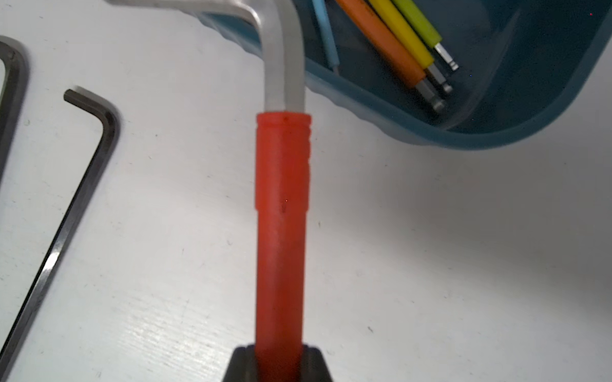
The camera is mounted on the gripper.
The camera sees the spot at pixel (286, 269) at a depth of 8.2 centimetres.
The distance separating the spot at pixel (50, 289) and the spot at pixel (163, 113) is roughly 12.6 centimetres.
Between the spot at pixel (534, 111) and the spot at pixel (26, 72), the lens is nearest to the spot at pixel (534, 111).
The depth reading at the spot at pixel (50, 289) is 20.4 centimetres.
